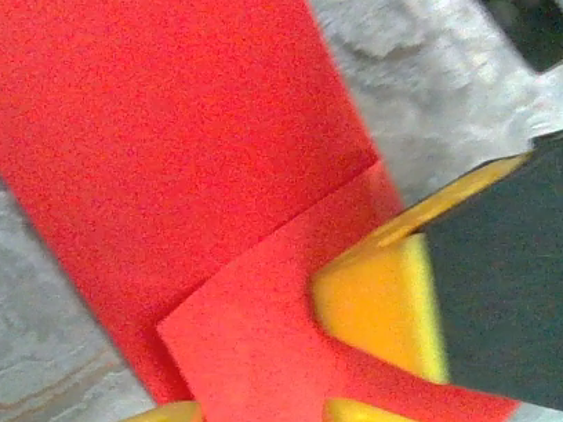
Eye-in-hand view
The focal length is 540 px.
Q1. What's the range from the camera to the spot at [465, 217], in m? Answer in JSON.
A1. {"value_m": 0.120}

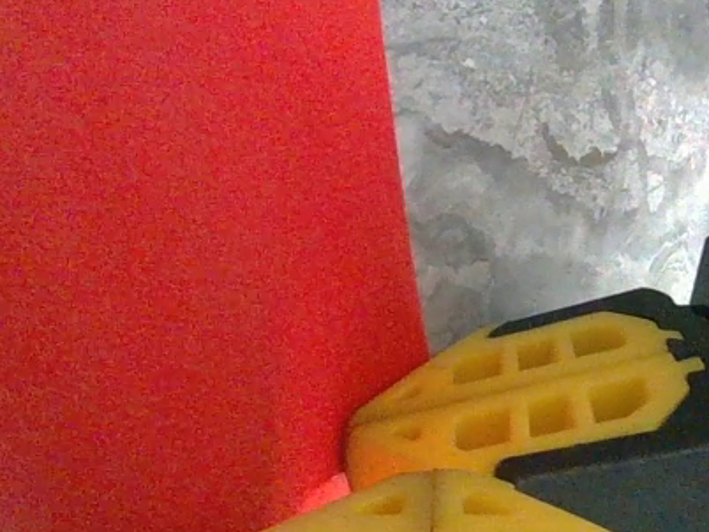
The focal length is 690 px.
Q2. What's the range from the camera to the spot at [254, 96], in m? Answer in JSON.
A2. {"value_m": 0.103}

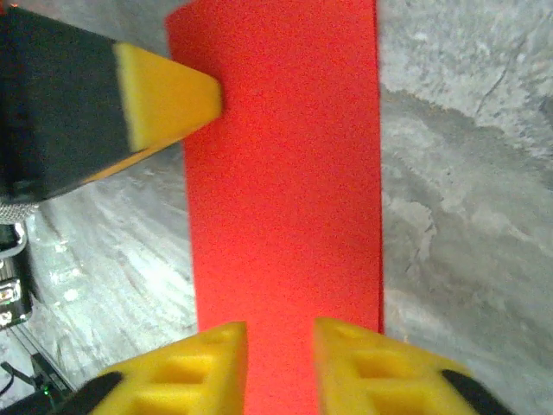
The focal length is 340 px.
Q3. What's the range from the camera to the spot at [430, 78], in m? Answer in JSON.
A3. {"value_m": 0.087}

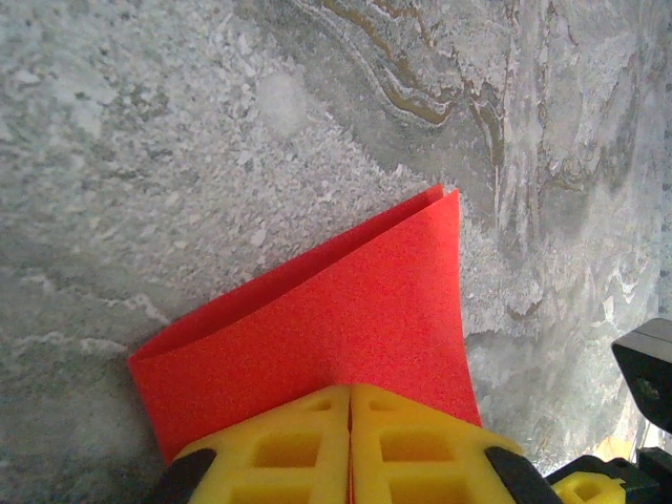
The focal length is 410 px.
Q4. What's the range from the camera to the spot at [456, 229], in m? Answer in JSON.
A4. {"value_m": 0.131}

